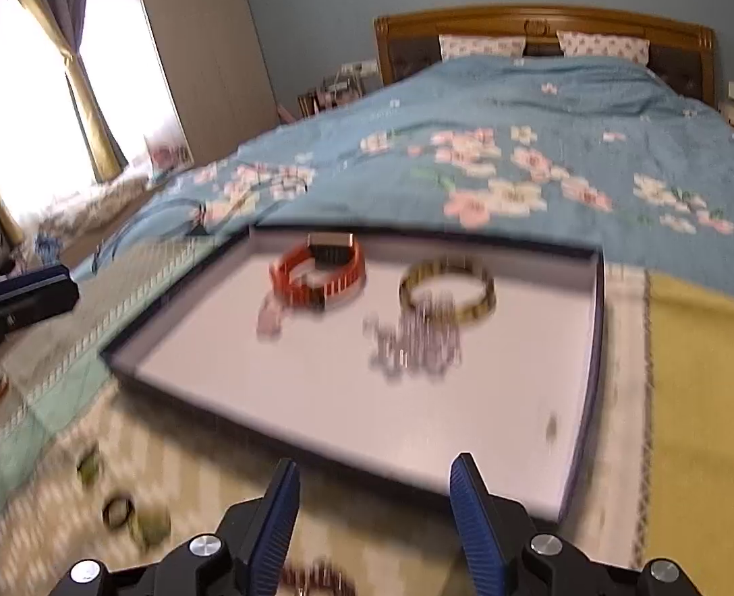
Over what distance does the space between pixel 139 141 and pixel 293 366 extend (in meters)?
2.707

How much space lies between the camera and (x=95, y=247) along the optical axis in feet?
6.036

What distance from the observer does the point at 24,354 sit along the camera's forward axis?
347 millimetres

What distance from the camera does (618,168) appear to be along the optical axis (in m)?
0.683

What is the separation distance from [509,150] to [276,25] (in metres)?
2.471

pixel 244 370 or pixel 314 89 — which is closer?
pixel 244 370

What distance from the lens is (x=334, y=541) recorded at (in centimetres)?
14.8

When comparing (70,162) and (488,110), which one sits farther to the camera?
(70,162)

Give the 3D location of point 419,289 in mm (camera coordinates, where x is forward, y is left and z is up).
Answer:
(277, -35, 6)

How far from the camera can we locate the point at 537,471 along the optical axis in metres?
0.155

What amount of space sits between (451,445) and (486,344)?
6.9 centimetres

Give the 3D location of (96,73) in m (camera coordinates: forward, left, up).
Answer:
(1.856, 1.607, 1.451)

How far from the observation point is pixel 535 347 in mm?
215

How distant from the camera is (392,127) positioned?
2.987ft

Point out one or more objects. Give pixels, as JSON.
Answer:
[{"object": "dark ring", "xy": [120, 510]}, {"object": "clear bead bracelet", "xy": [417, 345]}, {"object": "orange watch", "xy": [319, 274]}, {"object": "tortoiseshell bangle", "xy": [447, 288]}, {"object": "green ring", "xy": [90, 466]}]

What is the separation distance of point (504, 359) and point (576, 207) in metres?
0.387

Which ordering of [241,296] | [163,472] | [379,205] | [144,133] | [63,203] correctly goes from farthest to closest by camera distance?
[144,133] → [63,203] → [379,205] → [241,296] → [163,472]

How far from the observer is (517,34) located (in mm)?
1656
